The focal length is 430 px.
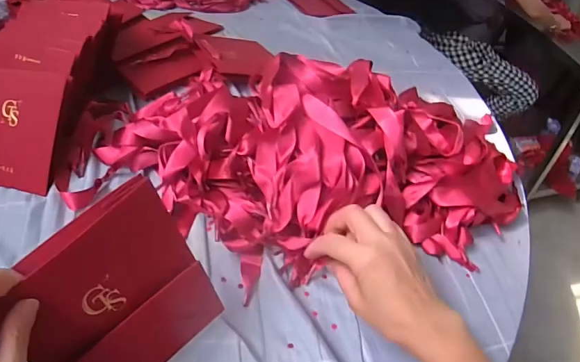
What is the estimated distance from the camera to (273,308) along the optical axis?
367 mm

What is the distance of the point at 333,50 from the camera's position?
2.468 feet

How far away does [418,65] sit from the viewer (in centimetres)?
78.1

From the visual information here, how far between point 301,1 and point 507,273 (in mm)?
720

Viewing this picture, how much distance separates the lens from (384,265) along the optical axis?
315mm

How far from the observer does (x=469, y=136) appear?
51.8 centimetres

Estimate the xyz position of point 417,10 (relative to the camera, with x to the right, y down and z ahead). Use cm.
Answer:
(49.9, -67.9, 154.0)

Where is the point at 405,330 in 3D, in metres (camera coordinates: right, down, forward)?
(0.088, 0.109, 0.300)

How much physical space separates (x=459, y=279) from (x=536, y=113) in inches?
81.43

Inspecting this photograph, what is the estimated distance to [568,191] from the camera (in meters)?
1.696

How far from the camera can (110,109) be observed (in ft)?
1.722

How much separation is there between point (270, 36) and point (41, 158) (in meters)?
0.472

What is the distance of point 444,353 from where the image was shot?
0.290 m

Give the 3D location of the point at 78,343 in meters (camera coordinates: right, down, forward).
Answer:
(-0.140, 0.103, 0.243)

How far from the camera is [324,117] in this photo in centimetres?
42.0
